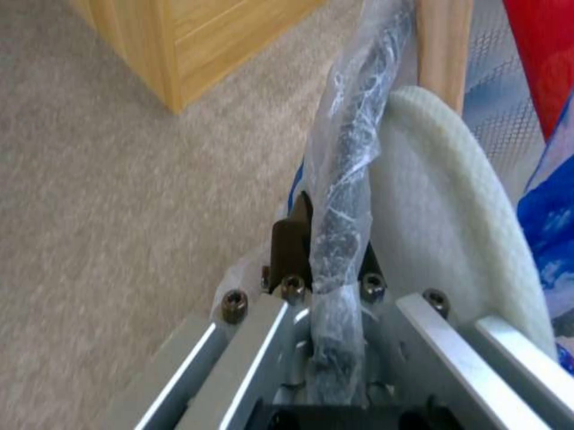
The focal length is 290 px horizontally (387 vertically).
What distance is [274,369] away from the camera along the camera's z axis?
0.083 m

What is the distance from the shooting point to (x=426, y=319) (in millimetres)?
83

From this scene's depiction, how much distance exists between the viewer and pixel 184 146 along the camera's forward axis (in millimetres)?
438

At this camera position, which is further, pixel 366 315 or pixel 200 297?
pixel 200 297

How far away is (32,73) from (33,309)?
0.997ft

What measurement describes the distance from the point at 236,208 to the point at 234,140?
0.098 meters

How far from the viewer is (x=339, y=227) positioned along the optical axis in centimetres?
10.8

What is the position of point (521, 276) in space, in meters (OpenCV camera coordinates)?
(0.072, 0.013, 0.087)

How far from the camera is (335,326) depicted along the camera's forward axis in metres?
0.096

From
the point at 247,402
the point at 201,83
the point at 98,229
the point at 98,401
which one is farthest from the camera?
the point at 201,83

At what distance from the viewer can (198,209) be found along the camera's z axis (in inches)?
15.68

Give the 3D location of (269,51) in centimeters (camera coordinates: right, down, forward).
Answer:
(-3.1, -24.7, 56.7)

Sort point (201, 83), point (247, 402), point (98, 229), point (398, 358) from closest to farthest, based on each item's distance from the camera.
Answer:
point (247, 402) < point (398, 358) < point (98, 229) < point (201, 83)

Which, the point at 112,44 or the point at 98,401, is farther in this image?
the point at 112,44

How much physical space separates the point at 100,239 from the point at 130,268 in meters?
0.050

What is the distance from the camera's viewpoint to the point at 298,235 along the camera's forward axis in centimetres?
12.7

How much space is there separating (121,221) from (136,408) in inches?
14.10

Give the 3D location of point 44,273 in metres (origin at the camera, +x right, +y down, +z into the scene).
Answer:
(-0.279, 0.048, 0.333)

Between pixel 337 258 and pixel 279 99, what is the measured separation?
1.456 feet

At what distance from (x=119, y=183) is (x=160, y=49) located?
149 mm

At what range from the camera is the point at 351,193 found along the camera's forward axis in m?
0.109

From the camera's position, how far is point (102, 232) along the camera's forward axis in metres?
0.363
